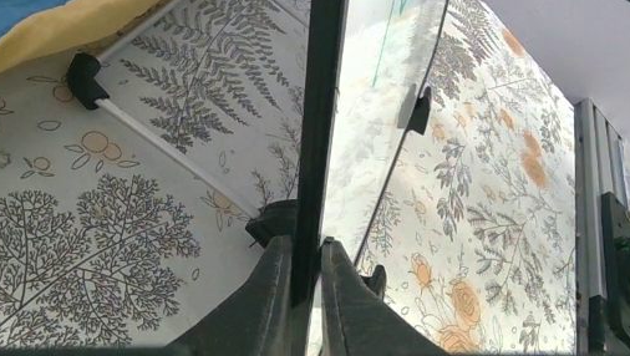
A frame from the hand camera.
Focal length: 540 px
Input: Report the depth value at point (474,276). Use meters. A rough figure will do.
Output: roughly 0.35 m
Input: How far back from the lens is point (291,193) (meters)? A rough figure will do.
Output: roughly 0.28 m
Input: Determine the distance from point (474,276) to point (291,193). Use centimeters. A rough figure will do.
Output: roughly 15 cm
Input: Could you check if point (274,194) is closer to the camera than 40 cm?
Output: yep
